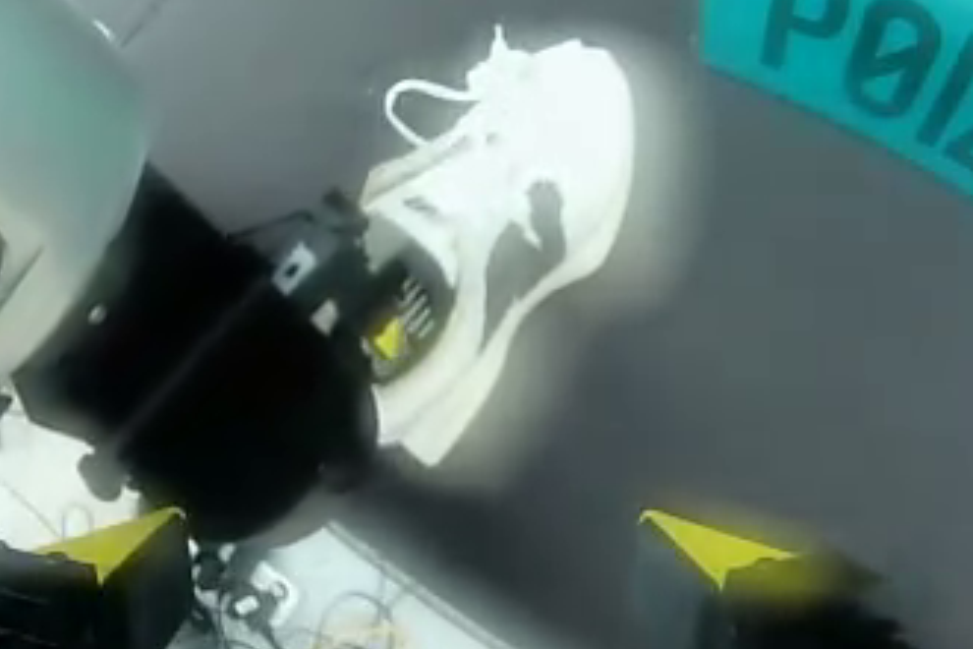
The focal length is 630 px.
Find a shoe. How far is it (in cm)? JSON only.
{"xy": [514, 219], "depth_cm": 29.1}
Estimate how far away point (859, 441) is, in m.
0.285
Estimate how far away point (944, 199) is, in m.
0.306
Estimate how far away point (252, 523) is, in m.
0.150
